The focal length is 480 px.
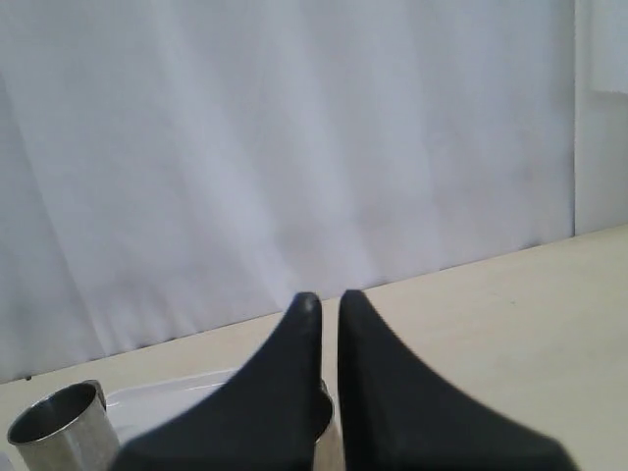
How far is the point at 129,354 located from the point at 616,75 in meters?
0.79

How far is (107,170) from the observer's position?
67.4cm

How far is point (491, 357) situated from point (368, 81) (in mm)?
369

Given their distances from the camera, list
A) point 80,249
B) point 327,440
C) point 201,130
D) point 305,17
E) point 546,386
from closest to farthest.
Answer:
point 327,440, point 546,386, point 305,17, point 201,130, point 80,249

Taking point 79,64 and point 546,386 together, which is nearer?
point 546,386

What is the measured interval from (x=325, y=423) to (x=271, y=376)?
1.096ft

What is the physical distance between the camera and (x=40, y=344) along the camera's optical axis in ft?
2.50

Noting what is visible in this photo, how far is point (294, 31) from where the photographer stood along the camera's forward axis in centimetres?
61.9

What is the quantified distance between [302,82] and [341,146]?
0.10 metres

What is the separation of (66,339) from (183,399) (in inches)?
11.42

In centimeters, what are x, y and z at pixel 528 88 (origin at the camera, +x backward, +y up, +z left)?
(-64.8, 17.0, -28.5)

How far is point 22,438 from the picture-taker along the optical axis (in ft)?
1.54

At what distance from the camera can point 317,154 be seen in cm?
67.1

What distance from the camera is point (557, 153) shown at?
67.7cm

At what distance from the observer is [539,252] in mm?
698

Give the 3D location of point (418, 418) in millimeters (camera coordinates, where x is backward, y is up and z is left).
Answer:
(-63, -26, -14)

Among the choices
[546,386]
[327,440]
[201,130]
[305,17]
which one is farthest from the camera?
[201,130]

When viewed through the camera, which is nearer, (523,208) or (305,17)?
(305,17)

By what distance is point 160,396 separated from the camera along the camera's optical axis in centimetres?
60.7

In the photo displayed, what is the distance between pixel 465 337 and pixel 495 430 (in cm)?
52.1

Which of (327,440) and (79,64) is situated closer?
(327,440)

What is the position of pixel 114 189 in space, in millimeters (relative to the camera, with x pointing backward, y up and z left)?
(-683, 38, 279)

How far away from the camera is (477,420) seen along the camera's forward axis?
6.3cm
